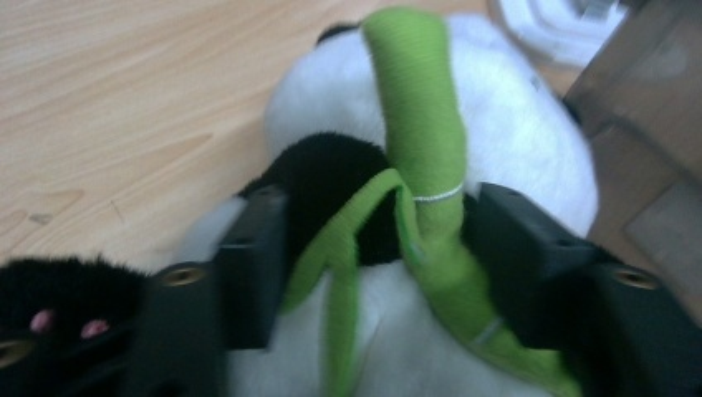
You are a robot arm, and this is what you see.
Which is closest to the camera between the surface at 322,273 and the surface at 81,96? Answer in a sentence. For the surface at 322,273 versus the surface at 81,96, closer to the camera is the surface at 322,273.
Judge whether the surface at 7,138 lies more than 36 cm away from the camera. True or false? false
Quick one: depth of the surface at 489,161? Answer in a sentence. The surface at 489,161 has a depth from the camera of 11.0 cm.
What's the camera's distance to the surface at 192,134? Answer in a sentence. The camera is separated from the surface at 192,134 by 21.4 cm.
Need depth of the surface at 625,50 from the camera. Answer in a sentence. From the lens, the surface at 625,50 is about 15.6 cm away.
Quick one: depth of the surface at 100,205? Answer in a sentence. From where the picture was taken, the surface at 100,205 is about 18.6 cm away.
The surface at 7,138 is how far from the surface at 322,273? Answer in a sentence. Taking depth into account, the surface at 322,273 and the surface at 7,138 are 21.6 cm apart.
